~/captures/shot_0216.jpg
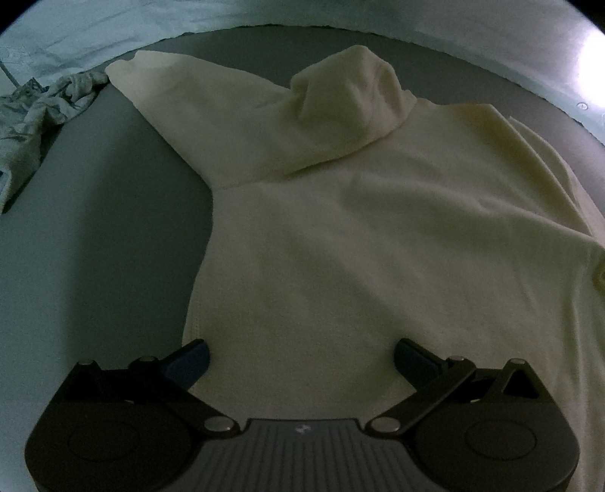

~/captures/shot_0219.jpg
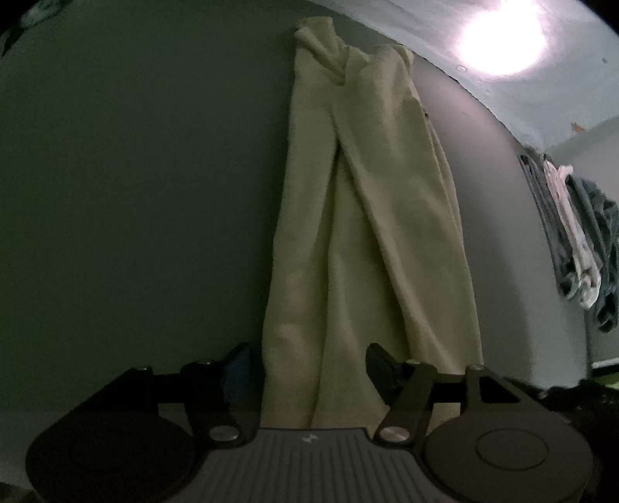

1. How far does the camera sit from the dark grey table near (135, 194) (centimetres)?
15.6
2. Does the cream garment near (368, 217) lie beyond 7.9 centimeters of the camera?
Yes.
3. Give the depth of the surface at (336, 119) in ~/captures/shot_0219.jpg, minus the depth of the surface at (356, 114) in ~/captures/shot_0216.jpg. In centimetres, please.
4.0
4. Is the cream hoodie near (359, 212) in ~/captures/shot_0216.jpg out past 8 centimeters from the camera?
Yes.
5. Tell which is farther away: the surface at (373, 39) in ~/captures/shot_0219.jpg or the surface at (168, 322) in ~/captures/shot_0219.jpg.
surface at (373, 39) in ~/captures/shot_0219.jpg
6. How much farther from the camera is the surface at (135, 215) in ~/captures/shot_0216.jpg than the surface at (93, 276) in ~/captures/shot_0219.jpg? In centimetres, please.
5.4
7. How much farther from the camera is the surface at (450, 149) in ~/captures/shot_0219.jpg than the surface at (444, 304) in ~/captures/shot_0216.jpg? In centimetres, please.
19.2
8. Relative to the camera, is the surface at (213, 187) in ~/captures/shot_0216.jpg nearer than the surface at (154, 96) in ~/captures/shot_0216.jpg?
Yes.
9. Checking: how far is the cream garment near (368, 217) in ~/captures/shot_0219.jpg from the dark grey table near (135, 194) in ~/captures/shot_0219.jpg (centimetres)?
15.7
